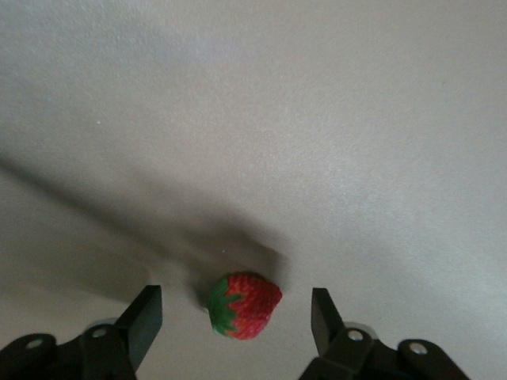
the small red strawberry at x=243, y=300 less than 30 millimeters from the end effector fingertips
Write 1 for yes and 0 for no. 1
